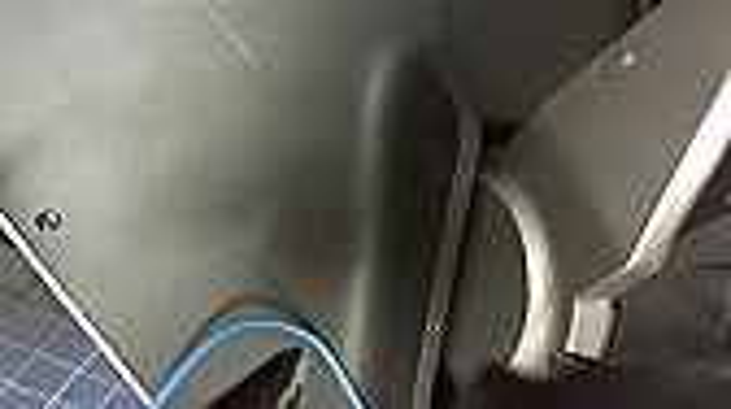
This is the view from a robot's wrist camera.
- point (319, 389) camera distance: 215 mm.
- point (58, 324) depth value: 464 mm.
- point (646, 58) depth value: 127 mm.
